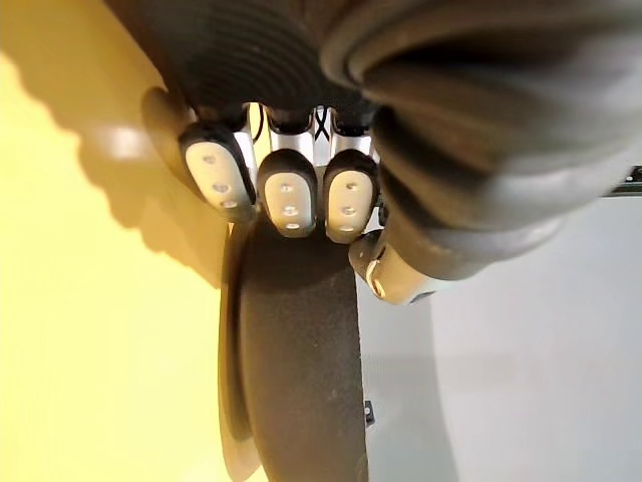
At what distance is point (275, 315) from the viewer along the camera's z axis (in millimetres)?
125

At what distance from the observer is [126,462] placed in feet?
0.265

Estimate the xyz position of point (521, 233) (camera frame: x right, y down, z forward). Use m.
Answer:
(0.041, -0.004, 0.066)

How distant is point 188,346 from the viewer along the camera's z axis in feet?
0.334

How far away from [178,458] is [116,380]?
0.049 m

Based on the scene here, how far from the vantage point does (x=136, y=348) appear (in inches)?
2.97

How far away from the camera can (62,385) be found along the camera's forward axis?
51 millimetres

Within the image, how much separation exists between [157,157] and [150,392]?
67 millimetres

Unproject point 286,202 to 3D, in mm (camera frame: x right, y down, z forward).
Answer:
(-16, -18, 106)

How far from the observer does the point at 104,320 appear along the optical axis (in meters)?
0.062

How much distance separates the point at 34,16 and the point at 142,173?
3.8 centimetres

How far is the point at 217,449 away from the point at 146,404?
0.179 ft

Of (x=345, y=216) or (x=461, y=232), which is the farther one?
(x=345, y=216)

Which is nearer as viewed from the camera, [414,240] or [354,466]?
[414,240]

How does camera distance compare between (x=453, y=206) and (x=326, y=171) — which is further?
(x=326, y=171)

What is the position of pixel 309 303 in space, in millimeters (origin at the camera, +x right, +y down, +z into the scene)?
(-9, 22, 126)

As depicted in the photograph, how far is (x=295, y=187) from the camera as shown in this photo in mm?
103

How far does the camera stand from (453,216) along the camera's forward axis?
0.065 metres

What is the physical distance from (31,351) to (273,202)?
72 millimetres

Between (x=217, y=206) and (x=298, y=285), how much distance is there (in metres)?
0.046

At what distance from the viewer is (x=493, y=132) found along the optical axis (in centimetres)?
5.0
